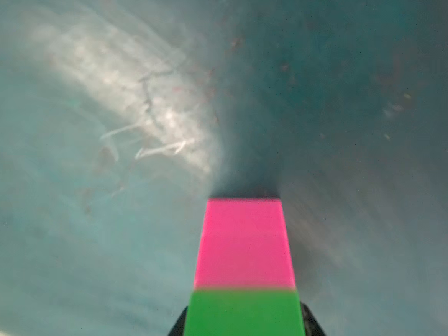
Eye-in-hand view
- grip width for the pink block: 3.1 cm.
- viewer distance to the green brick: 7.0 cm.
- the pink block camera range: 8.6 cm.
